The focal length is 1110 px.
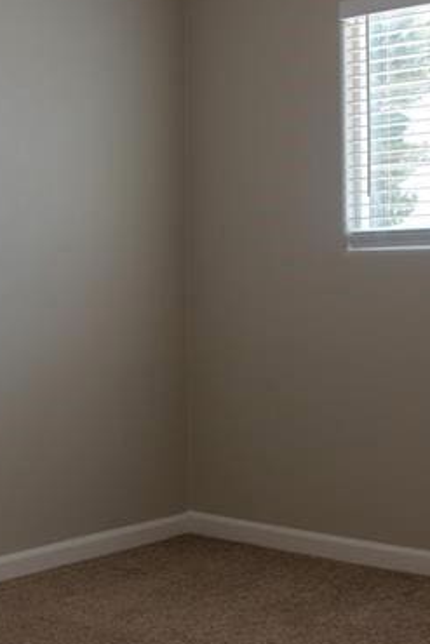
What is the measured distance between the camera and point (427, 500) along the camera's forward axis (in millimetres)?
3747

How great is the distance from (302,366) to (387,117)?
951mm

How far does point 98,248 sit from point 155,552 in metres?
1.13

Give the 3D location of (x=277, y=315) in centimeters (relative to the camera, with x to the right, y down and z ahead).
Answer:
(23, -2, 415)

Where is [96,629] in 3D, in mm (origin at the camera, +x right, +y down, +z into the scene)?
(-333, 866, 3226)

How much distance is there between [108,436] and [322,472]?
2.62ft

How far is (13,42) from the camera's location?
3.79 metres

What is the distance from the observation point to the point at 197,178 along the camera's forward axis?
4419 millimetres

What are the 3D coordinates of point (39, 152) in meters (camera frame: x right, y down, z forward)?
(-0.61, -0.59, 3.89)

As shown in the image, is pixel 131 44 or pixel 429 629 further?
pixel 131 44

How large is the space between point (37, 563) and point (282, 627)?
1.05m

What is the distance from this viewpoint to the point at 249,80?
4.21 metres

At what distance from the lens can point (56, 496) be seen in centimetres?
397

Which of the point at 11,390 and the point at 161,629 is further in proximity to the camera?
the point at 11,390

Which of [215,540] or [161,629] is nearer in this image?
[161,629]

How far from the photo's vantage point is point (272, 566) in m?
3.90

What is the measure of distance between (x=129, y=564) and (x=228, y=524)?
1.65 ft

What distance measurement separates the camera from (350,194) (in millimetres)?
3957

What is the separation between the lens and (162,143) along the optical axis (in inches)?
172

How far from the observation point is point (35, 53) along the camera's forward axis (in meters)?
3.86

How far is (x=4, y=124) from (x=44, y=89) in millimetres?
225
